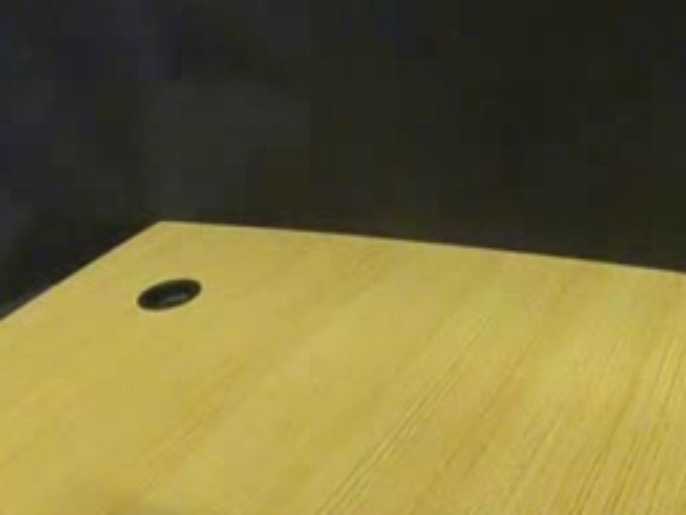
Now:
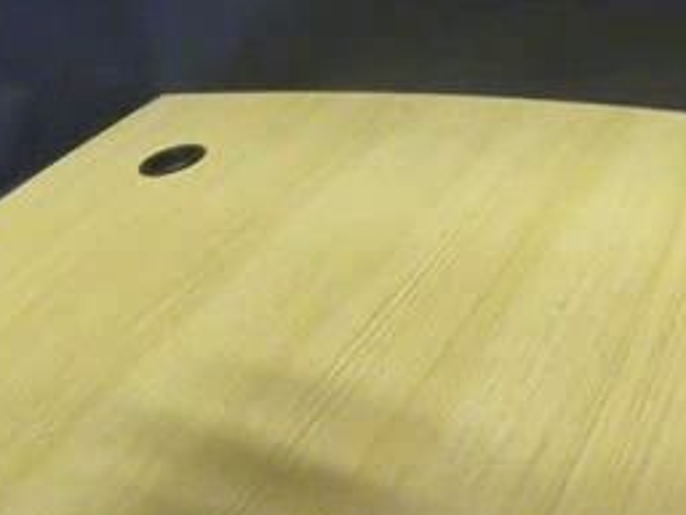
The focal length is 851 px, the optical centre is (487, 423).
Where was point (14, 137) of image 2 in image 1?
[13, 276]
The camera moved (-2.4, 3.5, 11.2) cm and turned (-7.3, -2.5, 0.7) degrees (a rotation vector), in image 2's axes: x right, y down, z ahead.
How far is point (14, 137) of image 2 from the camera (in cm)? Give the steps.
Match in image 1: (13, 276)
Lens distortion: too large to triangulate
Depth ≈ 67.8 cm
